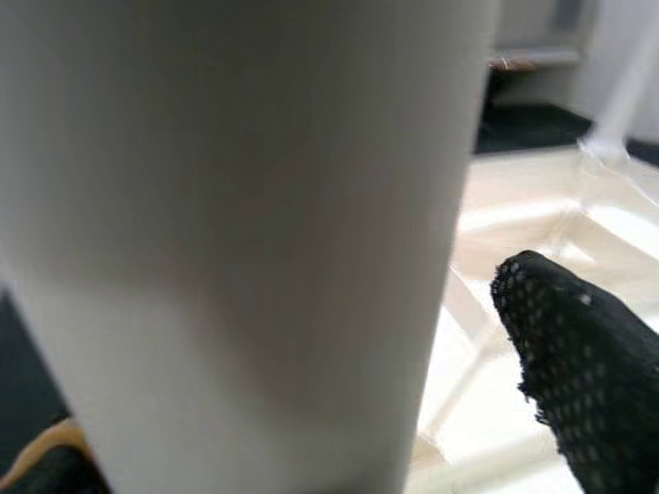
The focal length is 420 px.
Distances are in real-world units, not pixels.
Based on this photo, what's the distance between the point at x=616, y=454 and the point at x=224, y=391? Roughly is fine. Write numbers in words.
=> Six centimetres
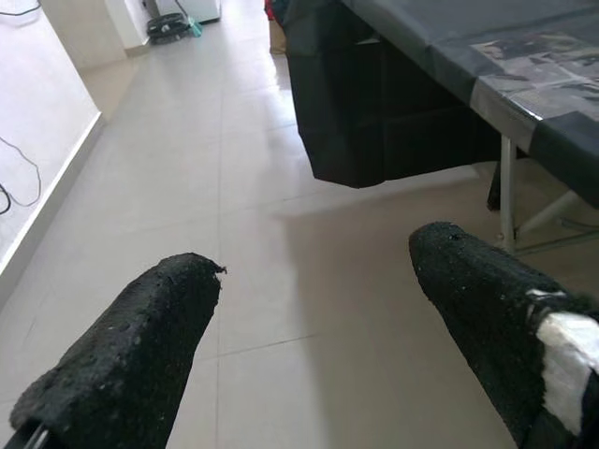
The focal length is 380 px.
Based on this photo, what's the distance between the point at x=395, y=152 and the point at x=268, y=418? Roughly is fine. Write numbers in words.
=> Sixty-nine centimetres
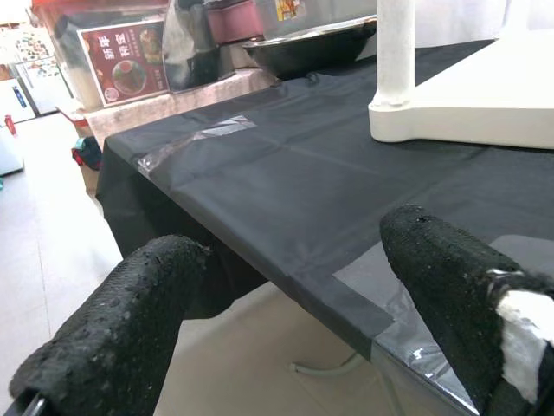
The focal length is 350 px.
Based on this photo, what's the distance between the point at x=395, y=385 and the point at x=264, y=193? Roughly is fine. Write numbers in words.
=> Nineteen centimetres
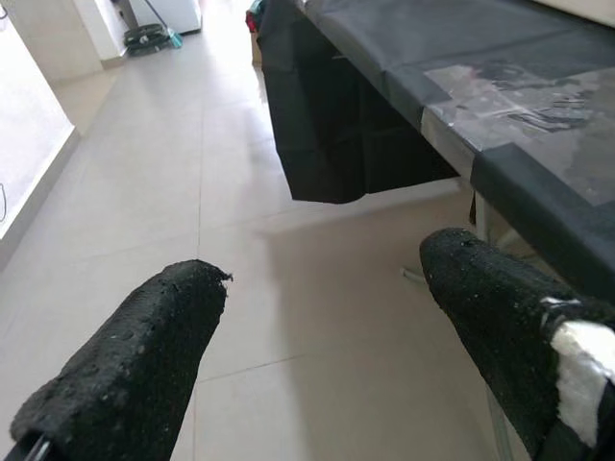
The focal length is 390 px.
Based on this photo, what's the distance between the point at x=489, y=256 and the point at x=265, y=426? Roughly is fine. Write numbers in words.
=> Eighty-five centimetres
